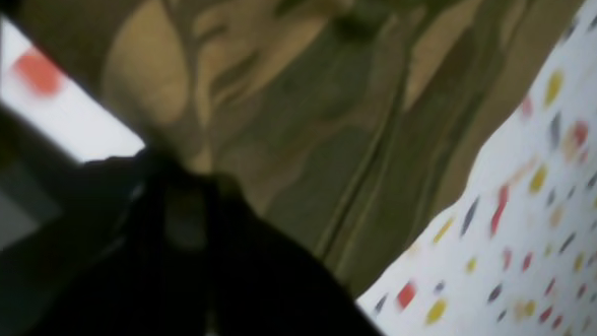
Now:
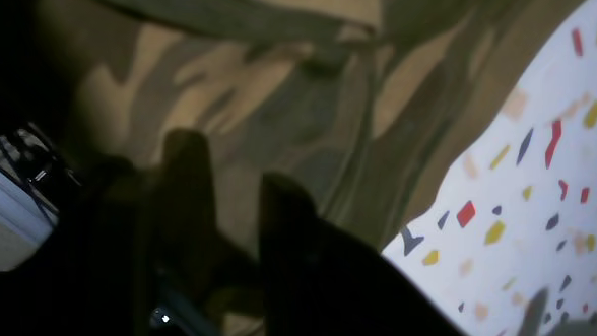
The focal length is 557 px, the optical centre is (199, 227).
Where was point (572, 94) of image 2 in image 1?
[520, 158]
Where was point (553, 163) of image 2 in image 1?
[498, 233]
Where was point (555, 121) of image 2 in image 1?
[502, 188]
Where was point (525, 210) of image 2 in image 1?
[468, 284]
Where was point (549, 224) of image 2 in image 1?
[492, 296]
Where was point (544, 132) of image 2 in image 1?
[490, 200]
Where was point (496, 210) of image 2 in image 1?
[438, 287]
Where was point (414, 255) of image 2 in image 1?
out of view
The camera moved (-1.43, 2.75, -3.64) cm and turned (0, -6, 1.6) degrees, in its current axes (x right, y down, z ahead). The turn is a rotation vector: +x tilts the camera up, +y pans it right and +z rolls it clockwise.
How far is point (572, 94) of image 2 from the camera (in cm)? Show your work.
Same point in image 1: (520, 158)
Lens distortion: small
Without the rotation = (520, 158) rotated by (0, 6, -1.6) degrees = (601, 143)
Shift in y = 143 - 94 = 49 px
Pixels from centre = 143 - 227 = -84 px
Depth = (focal length · move down - pixels from centre · move ahead) / shift = (557 · 2.75 - (-84) · (-3.64)) / 49 = (1531.75 - 305.76) / 49 = 1225.99 / 49 = 25.0 cm
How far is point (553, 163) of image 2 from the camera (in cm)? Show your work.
Same point in image 1: (498, 233)
Lens distortion: small
Without the rotation = (498, 233) rotated by (0, 6, -1.6) degrees = (578, 224)
Shift in y = 224 - 163 = 61 px
Pixels from centre = 224 - 227 = -3 px
Depth = (focal length · move down - pixels from centre · move ahead) / shift = (557 · 2.75 - (-3) · (-3.64)) / 61 = (1531.75 - 10.92) / 61 = 1520.83 / 61 = 24.9 cm
